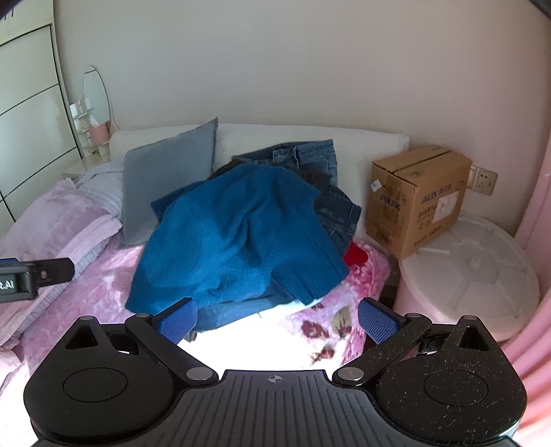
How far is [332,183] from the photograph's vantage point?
0.59m

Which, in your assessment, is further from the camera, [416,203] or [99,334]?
[416,203]

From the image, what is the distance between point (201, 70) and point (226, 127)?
279mm

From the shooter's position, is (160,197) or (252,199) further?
(160,197)

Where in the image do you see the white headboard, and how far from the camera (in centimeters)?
[372, 144], 63.0 centimeters

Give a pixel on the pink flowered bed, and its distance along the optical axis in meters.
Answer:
[348,330], 0.533 meters

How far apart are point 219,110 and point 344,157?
53.1cm

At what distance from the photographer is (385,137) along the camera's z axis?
631 millimetres

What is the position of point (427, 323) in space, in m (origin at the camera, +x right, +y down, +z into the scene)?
(0.054, 0.030, 0.078)

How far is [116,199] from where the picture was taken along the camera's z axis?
30.71 inches

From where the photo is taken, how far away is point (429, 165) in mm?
530

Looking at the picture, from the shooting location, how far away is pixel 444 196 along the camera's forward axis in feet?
1.78

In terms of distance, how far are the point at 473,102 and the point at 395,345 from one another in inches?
31.28

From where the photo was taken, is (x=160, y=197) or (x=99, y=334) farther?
(x=160, y=197)

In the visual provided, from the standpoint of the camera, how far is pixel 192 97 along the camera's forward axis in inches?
34.23

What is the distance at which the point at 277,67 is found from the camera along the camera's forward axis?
0.69 m

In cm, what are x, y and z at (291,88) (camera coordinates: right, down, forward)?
(4.7, -48.3, 71.7)

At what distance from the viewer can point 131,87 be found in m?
0.94

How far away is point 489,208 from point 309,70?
2.446ft
